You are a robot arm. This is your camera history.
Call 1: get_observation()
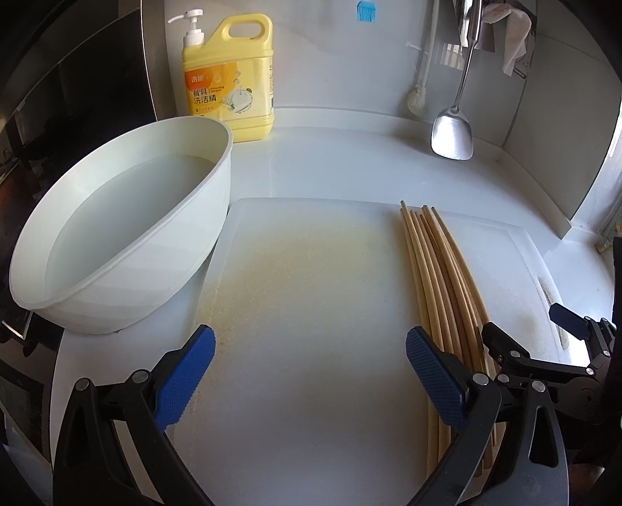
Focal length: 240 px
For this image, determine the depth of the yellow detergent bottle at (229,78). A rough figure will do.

10 inches

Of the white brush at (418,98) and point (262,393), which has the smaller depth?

point (262,393)

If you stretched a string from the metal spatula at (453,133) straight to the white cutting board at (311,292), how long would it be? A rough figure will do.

15 inches

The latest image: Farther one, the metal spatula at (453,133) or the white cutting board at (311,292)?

the metal spatula

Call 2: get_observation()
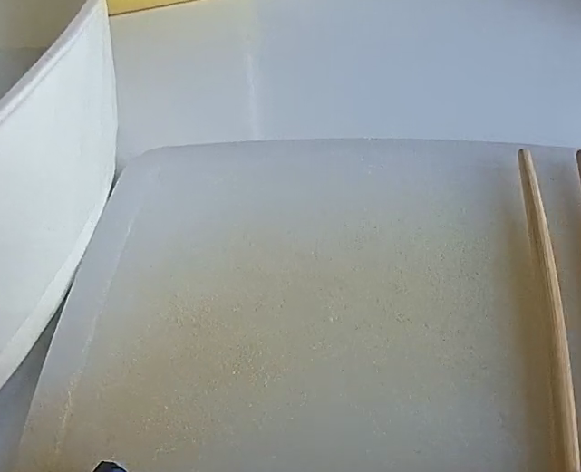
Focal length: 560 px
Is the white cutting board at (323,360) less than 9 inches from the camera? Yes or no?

yes

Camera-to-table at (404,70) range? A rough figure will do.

10 inches

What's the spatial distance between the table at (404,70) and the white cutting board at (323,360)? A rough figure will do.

6 inches

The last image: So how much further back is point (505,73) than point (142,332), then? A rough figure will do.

4 inches

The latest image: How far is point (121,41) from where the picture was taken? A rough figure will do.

12 inches

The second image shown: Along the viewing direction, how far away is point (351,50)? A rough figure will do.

10 inches

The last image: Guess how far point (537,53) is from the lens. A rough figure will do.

10 inches

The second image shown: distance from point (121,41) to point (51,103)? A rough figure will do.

8 inches

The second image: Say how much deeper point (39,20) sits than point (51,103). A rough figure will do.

5 inches

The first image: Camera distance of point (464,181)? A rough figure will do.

12 inches

